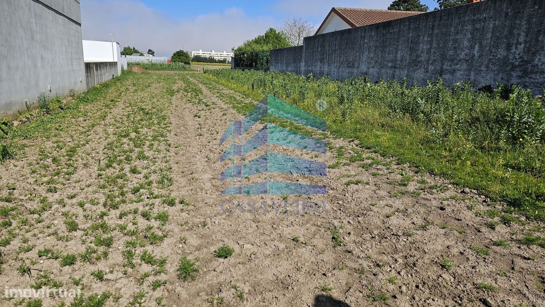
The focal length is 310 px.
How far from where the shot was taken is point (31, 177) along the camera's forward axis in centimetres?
525

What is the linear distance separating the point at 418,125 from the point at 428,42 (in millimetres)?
6799

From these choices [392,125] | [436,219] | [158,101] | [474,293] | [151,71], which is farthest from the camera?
[151,71]

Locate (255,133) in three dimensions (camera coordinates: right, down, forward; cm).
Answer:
(-49, -58, 880)

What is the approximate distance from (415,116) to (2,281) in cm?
856

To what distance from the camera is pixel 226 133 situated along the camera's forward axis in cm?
888

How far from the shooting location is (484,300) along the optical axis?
2697mm

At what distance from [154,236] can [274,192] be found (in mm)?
2021

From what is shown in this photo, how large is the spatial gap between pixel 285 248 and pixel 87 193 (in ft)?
10.9

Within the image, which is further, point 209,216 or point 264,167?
point 264,167

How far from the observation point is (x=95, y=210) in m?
4.30

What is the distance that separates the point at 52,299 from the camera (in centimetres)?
278

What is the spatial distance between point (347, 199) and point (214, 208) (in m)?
2.03

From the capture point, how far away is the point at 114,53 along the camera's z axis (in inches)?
1319

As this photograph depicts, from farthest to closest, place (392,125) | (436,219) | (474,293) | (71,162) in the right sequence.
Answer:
(392,125) > (71,162) > (436,219) > (474,293)

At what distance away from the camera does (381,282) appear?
300cm

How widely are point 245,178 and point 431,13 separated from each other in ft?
37.3

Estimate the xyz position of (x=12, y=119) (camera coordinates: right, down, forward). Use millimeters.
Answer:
(-7233, -948, 8586)

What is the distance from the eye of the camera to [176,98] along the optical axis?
15.9 m

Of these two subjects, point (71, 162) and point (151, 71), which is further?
point (151, 71)

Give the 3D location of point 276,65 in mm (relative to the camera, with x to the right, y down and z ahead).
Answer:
(386, -9354, 32906)

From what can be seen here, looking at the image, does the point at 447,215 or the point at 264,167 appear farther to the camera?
the point at 264,167

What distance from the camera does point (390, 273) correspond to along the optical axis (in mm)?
3115
